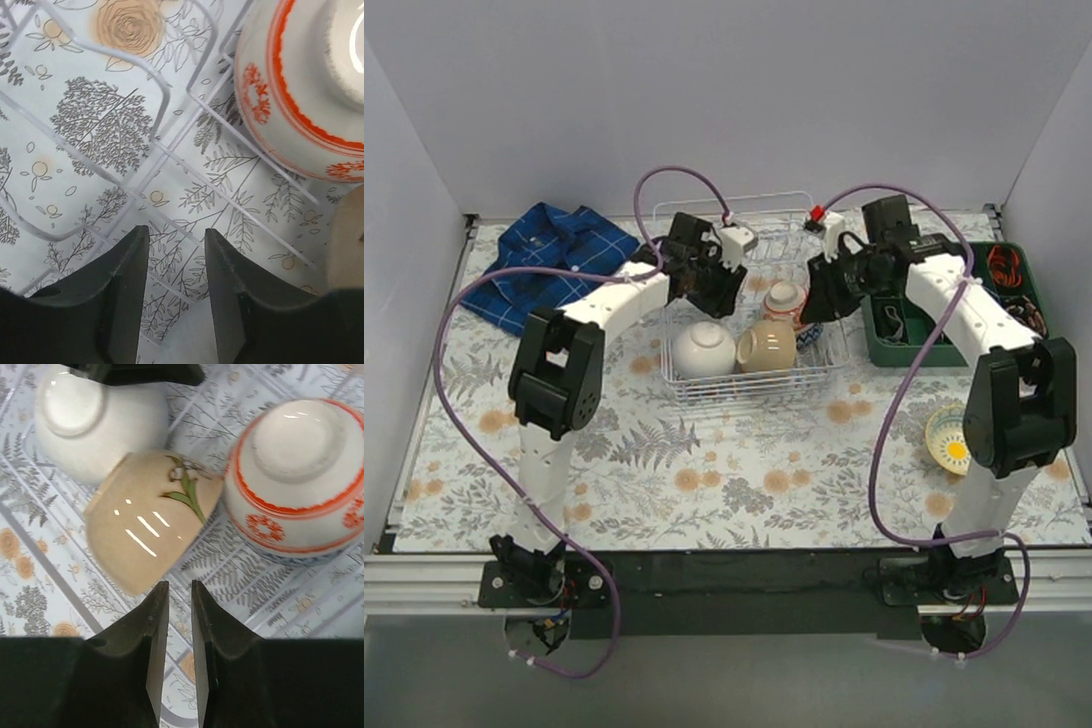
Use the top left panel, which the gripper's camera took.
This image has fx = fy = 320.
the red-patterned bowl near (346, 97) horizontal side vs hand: Right.
